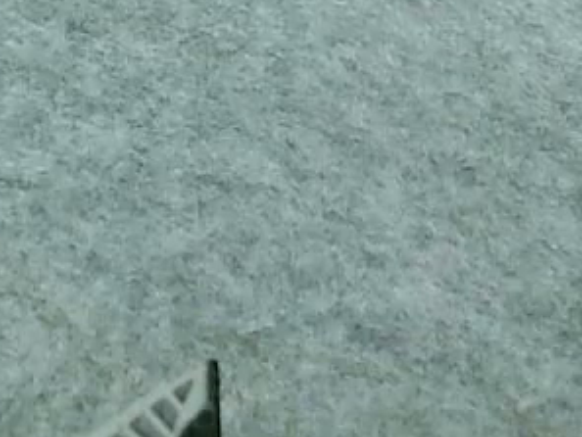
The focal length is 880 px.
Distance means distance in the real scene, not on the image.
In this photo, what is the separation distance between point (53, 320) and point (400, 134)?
0.111 meters

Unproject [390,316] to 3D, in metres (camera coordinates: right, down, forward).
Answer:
(0.023, 0.023, 0.202)

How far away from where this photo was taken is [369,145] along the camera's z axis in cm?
23.6

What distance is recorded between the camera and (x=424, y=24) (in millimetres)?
278

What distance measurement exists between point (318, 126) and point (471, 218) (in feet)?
0.154

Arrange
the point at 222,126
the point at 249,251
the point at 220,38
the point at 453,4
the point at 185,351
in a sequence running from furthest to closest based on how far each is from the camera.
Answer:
the point at 453,4 > the point at 220,38 > the point at 222,126 > the point at 249,251 > the point at 185,351

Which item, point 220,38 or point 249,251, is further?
point 220,38

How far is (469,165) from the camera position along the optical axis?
0.802 feet

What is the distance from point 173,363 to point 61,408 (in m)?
0.024

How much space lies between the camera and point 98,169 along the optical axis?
0.667 ft

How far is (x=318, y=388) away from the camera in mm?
184

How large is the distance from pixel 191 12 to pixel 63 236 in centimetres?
8.7

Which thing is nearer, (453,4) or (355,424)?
(355,424)

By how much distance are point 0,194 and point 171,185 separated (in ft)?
0.123

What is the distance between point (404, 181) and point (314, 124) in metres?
0.028

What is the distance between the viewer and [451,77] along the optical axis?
0.266 m

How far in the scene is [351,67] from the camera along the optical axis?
0.253 m

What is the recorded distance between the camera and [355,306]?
0.201 meters

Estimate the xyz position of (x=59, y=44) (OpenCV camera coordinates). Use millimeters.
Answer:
(-58, -44, 226)

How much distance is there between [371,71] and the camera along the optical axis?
25.6 cm

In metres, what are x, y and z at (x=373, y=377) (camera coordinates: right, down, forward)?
(0.018, 0.034, 0.191)

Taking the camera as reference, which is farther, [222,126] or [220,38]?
[220,38]

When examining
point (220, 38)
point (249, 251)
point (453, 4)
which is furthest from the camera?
point (453, 4)
